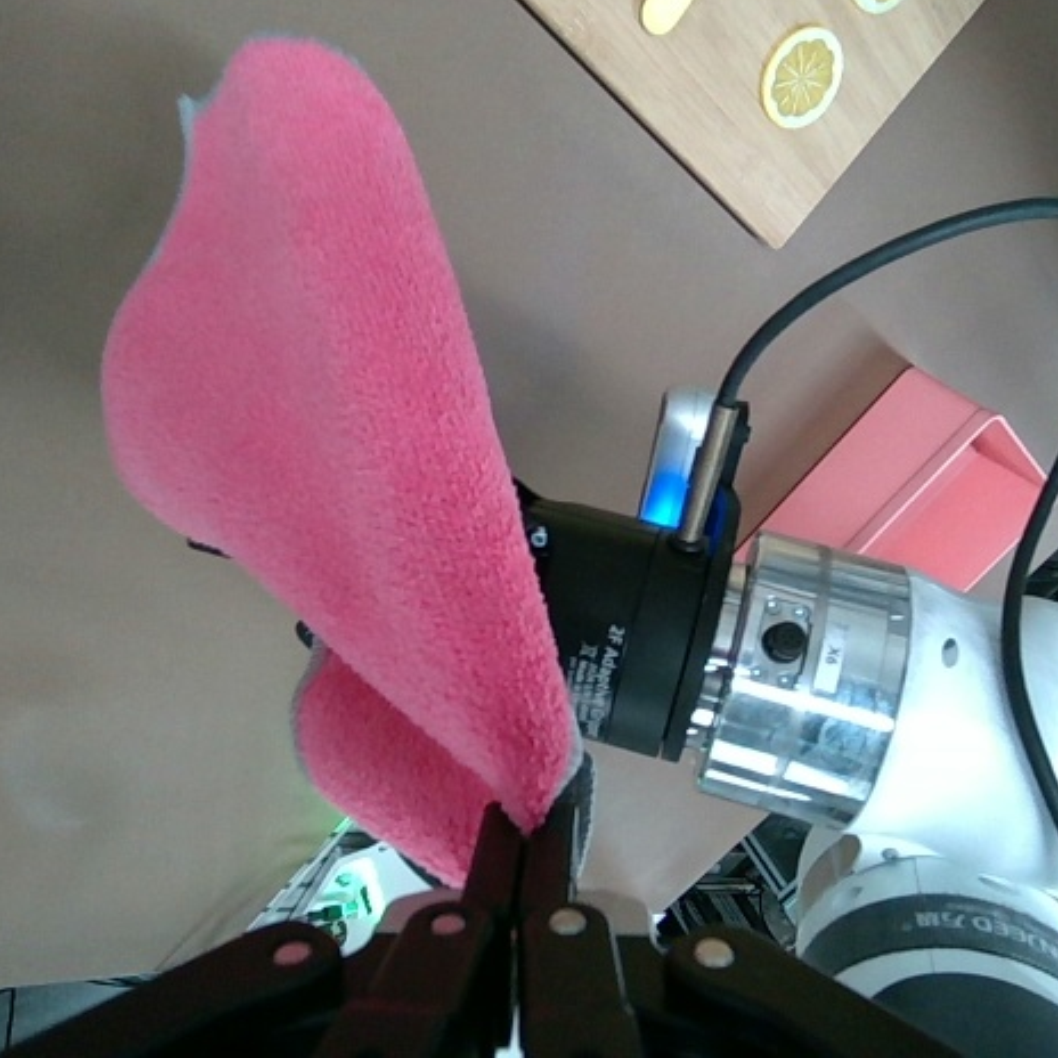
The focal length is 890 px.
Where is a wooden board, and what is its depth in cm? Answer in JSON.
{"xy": [692, 78], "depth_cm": 49.9}
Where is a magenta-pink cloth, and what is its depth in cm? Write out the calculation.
Location: (299, 420)
Endpoints: (209, 101), (424, 865)
Size in pixels = √((424 − 209)² + (865 − 101)²) = 794 px
Physical size ≈ 15.9 cm
Distance = focal length × physical size ÷ size in pixels = 890 × 15.9 ÷ 794 = 17.8 cm
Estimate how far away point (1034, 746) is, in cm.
26.3
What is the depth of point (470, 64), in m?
0.461
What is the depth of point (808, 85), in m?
0.541
